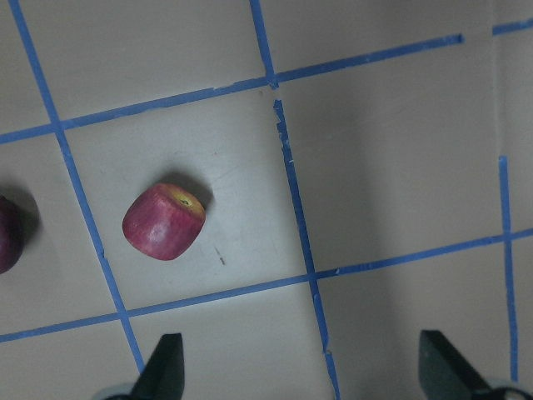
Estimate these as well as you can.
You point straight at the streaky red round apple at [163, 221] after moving 12.0cm to the left and 1.2cm up.
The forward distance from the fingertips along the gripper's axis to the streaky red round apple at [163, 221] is 23.7cm.
